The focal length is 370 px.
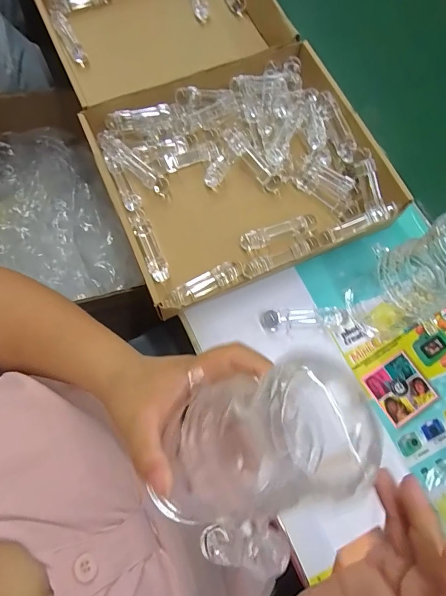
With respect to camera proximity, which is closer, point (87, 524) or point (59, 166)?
point (87, 524)

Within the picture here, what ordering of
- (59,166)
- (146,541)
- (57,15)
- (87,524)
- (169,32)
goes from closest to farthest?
(87,524) → (146,541) → (57,15) → (169,32) → (59,166)

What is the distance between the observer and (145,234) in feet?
1.52

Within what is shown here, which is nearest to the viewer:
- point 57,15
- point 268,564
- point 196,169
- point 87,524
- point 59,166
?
point 268,564

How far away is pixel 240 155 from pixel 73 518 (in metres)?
0.41

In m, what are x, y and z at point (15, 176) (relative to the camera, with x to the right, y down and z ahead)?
(-0.416, -0.245, 0.746)

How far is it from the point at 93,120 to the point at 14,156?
0.37m

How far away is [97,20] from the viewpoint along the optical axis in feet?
1.92

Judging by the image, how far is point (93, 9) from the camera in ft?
1.88

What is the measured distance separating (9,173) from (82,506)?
0.70 metres

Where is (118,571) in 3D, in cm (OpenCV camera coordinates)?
(-6.7, 17.4, 24.1)

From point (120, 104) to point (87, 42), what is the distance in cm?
24.4

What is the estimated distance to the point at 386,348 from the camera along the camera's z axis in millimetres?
430

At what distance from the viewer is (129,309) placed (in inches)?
22.12

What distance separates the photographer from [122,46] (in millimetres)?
613

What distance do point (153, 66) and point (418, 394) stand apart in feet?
2.14

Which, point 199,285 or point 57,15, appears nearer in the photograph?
point 199,285

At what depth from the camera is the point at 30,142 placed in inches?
29.64

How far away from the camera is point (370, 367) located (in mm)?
424

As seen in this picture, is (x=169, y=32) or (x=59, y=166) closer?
(x=169, y=32)

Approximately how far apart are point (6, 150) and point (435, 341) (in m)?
0.80

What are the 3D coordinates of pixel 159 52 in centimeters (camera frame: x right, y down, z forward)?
(-10.8, -41.7, 62.9)

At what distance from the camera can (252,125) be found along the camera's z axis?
1.637 ft
